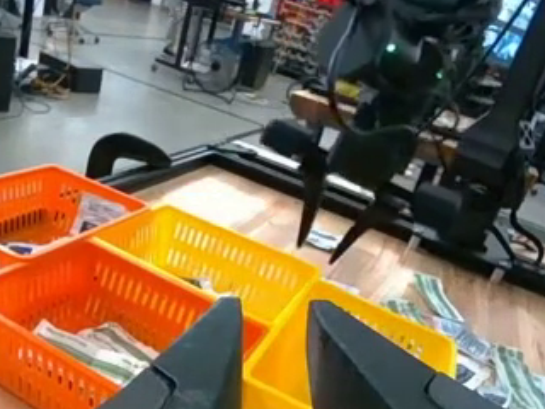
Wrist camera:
**Question:** From the camera, how far is the spot at (441, 217)?
**Answer:** 50.2 cm.

**Question:** what is distance of the spot at (147, 339) to the camera
**Answer:** 37.9 cm.

**Question:** How far is the spot at (120, 217) from where the picture was taken?
**Answer:** 43.0 cm.

**Question:** Any idea how far the spot at (120, 217) is from the spot at (147, 339)?
**Answer:** 10.5 cm.

**Question:** Hey, which is nearer the camera, the spot at (72, 94) or the spot at (511, 278)?
**Answer:** The spot at (511, 278).

**Question:** Which has more distance from the camera: the spot at (499, 307) or the spot at (321, 212)?
**Answer:** The spot at (321, 212).

